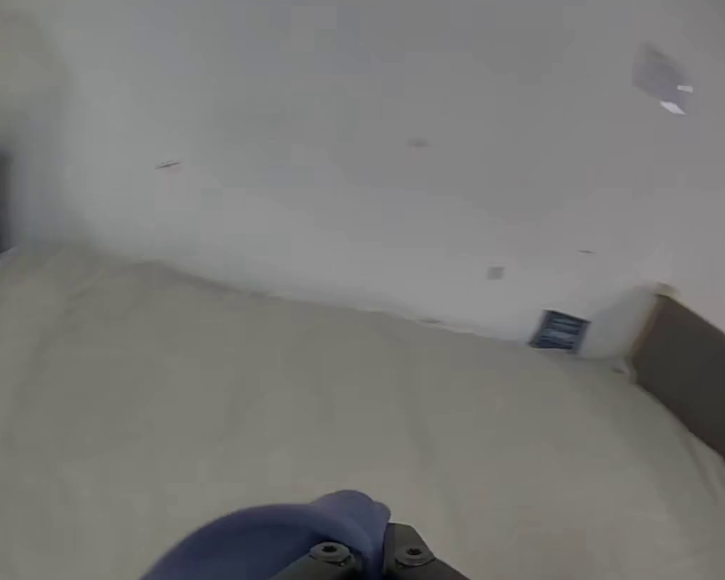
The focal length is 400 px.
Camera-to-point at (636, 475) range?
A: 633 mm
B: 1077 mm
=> A
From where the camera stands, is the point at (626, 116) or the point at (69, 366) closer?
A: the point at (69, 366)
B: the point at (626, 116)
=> A
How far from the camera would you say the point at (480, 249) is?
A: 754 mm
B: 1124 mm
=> B
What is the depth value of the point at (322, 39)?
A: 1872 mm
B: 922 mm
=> B
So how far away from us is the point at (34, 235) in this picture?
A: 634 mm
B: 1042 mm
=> B
